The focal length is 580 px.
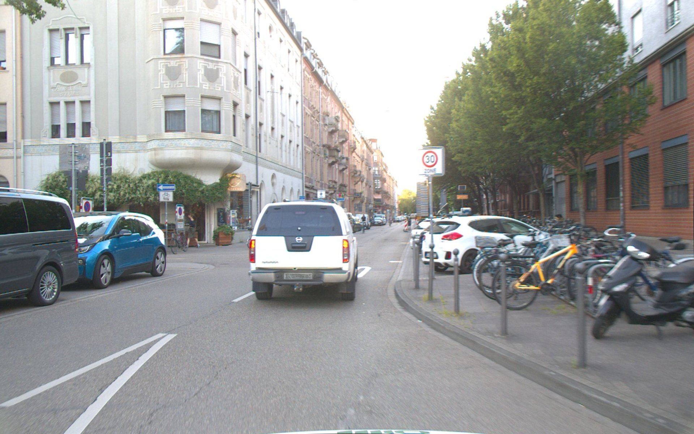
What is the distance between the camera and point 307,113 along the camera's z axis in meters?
55.0

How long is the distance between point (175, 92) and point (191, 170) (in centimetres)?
374

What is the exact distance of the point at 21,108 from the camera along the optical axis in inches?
1206

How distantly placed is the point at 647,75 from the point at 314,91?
39093mm

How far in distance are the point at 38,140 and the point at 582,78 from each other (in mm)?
26456

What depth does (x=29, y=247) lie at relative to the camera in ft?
31.0

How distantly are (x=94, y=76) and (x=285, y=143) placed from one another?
18017 millimetres

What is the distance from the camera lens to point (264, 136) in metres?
40.0

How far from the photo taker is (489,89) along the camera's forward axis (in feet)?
76.6

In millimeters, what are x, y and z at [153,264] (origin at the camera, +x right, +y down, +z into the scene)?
(-4964, 1215, 14545)

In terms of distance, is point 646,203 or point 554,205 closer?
point 646,203

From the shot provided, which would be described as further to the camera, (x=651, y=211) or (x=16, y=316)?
(x=651, y=211)

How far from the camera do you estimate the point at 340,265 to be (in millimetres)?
9693

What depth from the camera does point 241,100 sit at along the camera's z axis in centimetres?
3475

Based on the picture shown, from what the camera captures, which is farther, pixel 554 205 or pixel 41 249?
pixel 554 205

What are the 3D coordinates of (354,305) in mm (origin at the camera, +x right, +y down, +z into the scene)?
(30, 1546, 10338)

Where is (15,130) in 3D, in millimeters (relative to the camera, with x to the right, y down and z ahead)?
(-17656, -4155, 30531)

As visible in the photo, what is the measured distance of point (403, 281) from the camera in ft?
43.0

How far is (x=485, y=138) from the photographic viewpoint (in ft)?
95.3

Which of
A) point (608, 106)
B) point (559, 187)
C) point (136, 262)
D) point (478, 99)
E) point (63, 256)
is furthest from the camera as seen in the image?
point (559, 187)

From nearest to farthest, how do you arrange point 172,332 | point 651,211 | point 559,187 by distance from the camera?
point 172,332, point 651,211, point 559,187

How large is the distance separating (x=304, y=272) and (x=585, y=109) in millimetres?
15641

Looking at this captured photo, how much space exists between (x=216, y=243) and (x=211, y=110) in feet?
21.6
